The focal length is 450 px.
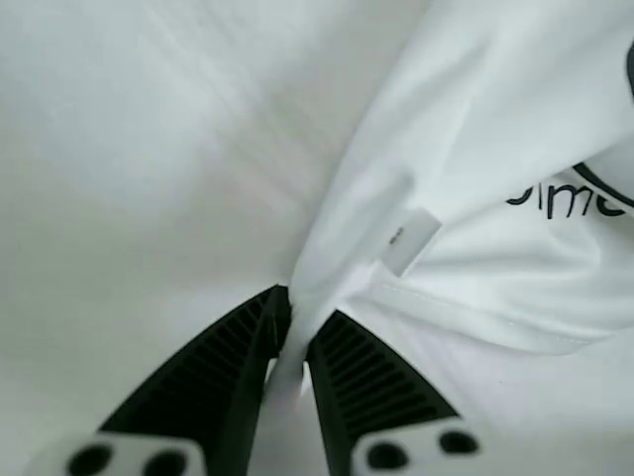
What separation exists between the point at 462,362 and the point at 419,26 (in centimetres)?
13.8

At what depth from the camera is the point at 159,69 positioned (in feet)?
0.50

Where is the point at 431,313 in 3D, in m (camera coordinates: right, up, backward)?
(0.049, -0.032, -0.178)

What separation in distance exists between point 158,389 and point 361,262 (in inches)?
3.08

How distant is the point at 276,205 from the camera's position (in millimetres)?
173

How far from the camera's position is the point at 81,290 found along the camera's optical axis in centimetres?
18.9

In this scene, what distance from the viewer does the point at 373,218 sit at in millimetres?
150

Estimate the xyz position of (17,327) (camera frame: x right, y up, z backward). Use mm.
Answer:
(-126, -41, -196)

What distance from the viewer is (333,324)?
122mm

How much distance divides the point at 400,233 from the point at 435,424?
0.267 ft

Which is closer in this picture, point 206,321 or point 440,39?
point 440,39

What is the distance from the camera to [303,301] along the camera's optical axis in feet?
0.45

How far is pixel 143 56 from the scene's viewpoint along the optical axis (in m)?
0.15

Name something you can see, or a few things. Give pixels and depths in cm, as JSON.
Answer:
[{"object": "white shirt", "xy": [475, 130], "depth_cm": 15.3}]

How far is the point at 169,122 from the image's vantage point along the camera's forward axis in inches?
6.31

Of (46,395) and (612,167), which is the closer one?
(612,167)
